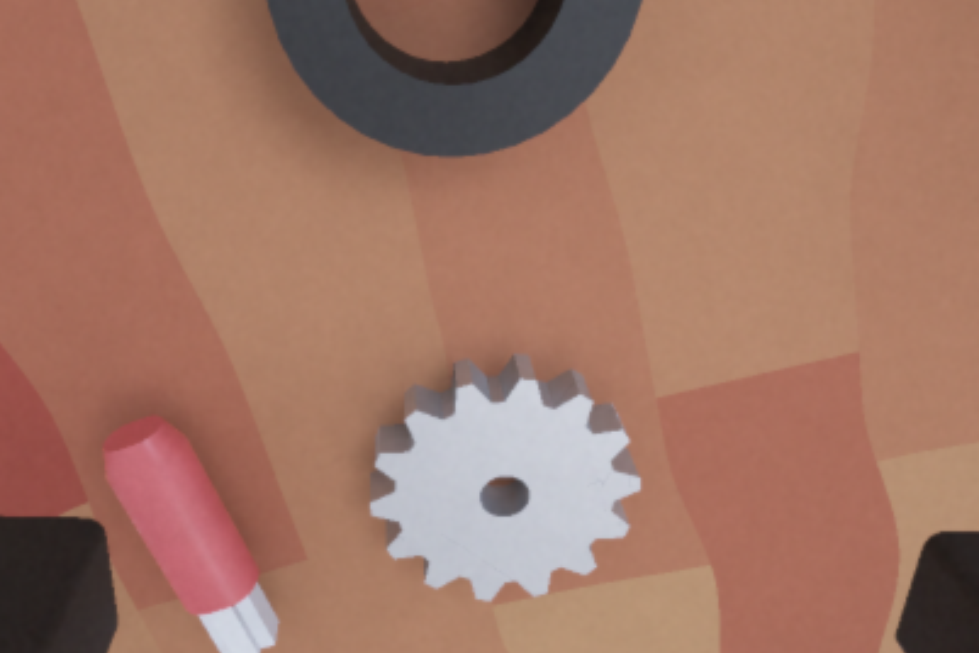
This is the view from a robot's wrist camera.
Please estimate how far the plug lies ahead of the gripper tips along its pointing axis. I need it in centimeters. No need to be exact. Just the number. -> 8
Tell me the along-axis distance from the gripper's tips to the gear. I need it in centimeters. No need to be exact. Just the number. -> 8
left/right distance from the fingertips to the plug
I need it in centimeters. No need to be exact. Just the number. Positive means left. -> +5
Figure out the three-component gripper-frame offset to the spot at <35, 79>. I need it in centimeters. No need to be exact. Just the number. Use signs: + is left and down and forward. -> +7, -3, +9
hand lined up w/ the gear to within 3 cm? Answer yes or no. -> no
